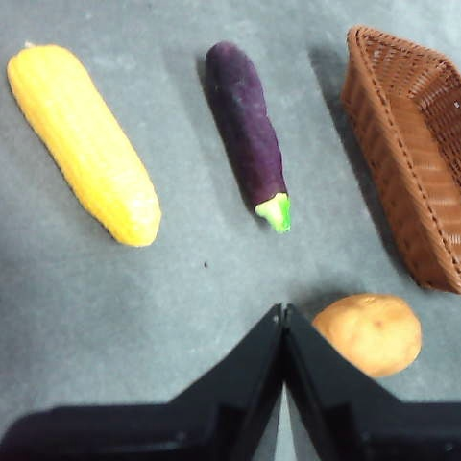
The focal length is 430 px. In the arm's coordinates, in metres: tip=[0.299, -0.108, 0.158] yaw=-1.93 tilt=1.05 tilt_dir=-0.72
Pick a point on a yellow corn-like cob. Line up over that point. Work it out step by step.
Yellow corn-like cob: pixel (84, 145)
Spot straight below the gripper: (143, 410)
Gap right in the image ≈ -0.068 m
Gap up in the image ≈ 0.126 m
Image right, in the arm's axes = (cos(yaw), sin(yaw)) = (cos(-1.93), sin(-1.93)) = (-0.352, -0.936)
Image up, in the arm's axes = (-sin(yaw), cos(yaw)) = (0.936, -0.352)
Move = gap right * image right + gap up * image up = -0.068 * (-0.352, -0.936) + 0.126 * (0.936, -0.352) = (0.142, 0.019) m
Target = tip + move = (0.299, -0.108) + (0.142, 0.019) = (0.441, -0.089) m
Length of the move = sqrt(0.142^2 + 0.019^2) = 0.143 m
Lined up before the move (within 0.02 m)? 0.143 >= 0.02, so no
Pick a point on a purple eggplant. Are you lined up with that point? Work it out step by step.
Purple eggplant: pixel (248, 131)
Spot straight below the gripper: (143, 410)
Gap right in the image ≈ 0.034 m
Gap up in the image ≈ 0.195 m
Image right, in the arm's axes = (cos(yaw), sin(yaw)) = (cos(-1.93), sin(-1.93)) = (-0.352, -0.936)
Image up, in the arm's axes = (-sin(yaw), cos(yaw)) = (0.936, -0.352)
Move = gap right * image right + gap up * image up = 0.034 * (-0.352, -0.936) + 0.195 * (0.936, -0.352) = (0.171, -0.100) m
Target = tip + move = (0.299, -0.108) + (0.171, -0.100) = (0.470, -0.208) m
Length of the move = sqrt(0.171^2 + (-0.100)^2) = 0.198 m
Lined up (within 0.02 m)? 0.198 >= 0.02, so no
